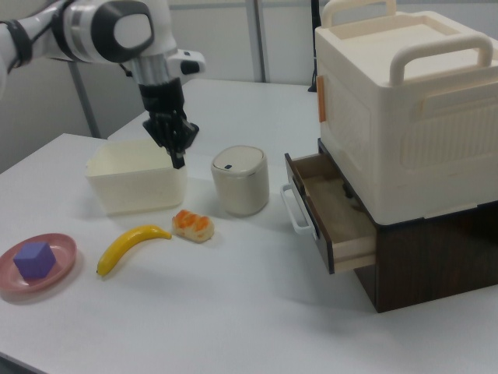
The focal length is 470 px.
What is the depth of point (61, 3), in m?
0.74
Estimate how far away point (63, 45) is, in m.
0.73
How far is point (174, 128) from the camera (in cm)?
86.9
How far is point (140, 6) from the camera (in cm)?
72.4
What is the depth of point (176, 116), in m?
0.85
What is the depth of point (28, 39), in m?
0.71
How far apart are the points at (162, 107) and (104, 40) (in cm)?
17.3
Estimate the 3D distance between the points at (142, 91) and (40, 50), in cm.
17.4
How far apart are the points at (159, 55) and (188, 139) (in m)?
0.16
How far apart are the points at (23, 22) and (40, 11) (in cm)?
5.4
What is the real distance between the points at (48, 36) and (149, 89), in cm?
17.6
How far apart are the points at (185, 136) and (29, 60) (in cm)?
28.0
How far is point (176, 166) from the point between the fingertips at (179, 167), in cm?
1.3
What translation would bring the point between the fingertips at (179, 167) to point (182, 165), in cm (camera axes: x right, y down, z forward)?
0.8, -0.2, -1.3
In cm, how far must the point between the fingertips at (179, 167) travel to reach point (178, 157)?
3.1
